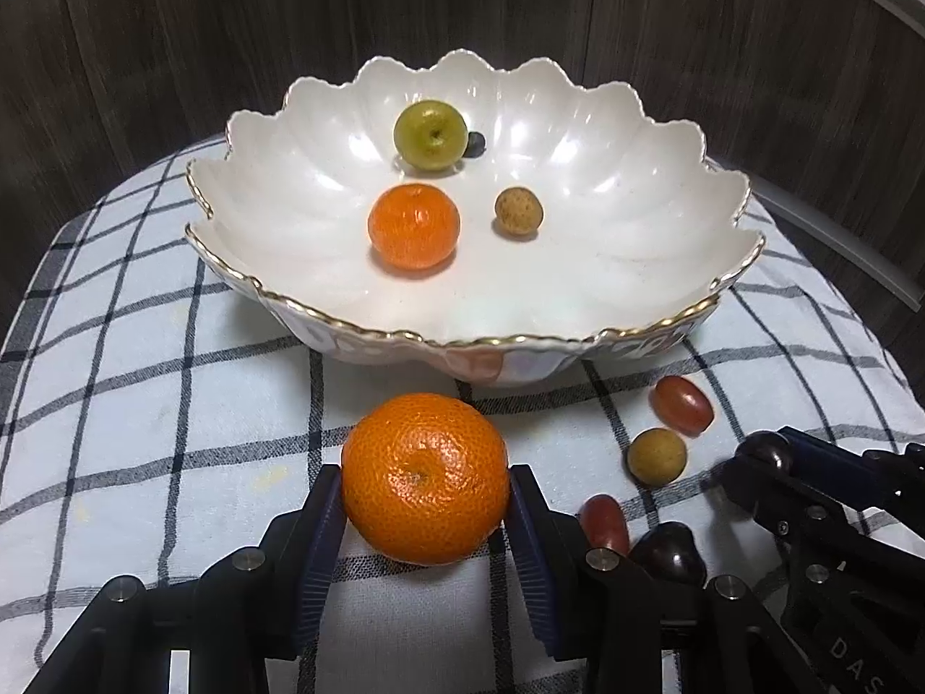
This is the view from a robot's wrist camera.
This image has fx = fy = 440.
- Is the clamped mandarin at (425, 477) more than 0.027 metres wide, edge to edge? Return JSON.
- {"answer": true}
